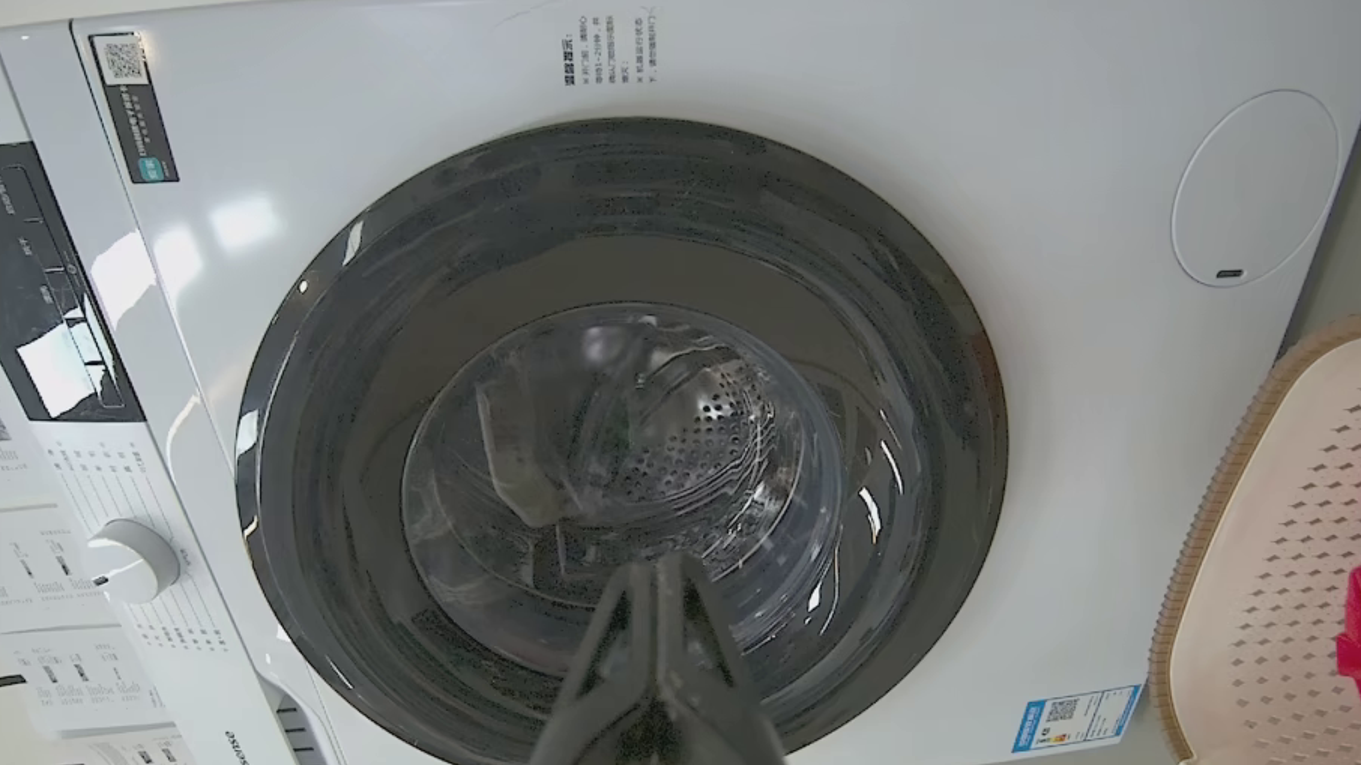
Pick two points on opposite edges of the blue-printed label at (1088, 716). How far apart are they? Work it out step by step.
Actual size: about 10.4 cm
Opposite edges: (1018, 728), (1131, 710)
Apparent size = sqrt((1131 - 1018)^2 + (728 - 710)^2) = 114 px
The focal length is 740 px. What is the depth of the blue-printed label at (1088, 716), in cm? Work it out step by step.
Depth = focal length * actual size / apparent size = 740 * 10.4 / 114 = 67.5 cm
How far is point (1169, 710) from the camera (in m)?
0.446
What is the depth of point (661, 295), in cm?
40.9
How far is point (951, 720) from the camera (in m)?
0.630
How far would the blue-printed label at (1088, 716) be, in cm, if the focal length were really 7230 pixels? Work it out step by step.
Depth = focal length * actual size / apparent size = 7230 * 10.4 / 114 = 659.6 cm
